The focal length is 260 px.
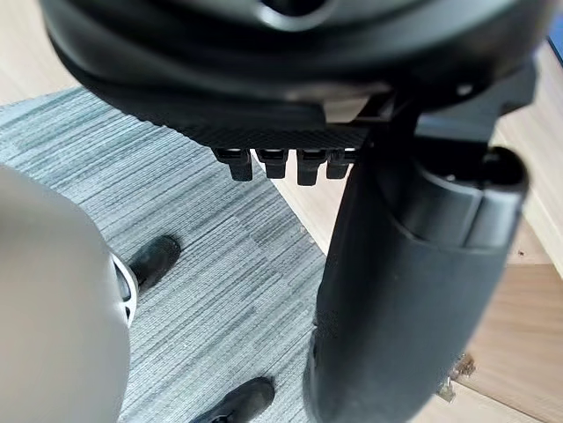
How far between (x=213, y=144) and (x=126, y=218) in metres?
0.549

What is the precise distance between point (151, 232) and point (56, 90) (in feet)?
0.988

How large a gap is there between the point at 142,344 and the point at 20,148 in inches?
17.51

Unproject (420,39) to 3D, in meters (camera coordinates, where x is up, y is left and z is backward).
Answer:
(0.028, -0.019, -0.040)

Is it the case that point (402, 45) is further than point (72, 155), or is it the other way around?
point (72, 155)

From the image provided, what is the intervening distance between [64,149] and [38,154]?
4.7cm

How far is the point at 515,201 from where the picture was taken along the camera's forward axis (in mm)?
42

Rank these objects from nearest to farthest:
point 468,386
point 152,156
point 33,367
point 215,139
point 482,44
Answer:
point 482,44, point 215,139, point 33,367, point 468,386, point 152,156

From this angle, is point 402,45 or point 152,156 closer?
point 402,45

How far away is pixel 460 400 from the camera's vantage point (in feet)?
1.507

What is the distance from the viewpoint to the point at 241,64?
4.4cm

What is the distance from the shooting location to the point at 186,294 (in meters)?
0.548

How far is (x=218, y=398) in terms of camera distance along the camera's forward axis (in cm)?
54.4

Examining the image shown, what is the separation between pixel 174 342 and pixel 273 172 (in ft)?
1.720

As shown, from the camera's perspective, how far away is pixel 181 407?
52.4cm

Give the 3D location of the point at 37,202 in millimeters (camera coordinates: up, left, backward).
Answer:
(12, 147, -149)

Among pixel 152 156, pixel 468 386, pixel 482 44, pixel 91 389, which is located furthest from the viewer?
pixel 152 156

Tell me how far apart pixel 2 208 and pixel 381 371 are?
0.600ft

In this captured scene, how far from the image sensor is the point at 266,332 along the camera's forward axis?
58.4 cm

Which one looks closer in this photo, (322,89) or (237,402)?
(322,89)

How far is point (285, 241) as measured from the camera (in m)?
0.618

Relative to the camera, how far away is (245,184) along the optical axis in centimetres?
60.6

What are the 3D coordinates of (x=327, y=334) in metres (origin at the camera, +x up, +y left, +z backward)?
(-0.027, -0.008, -0.065)
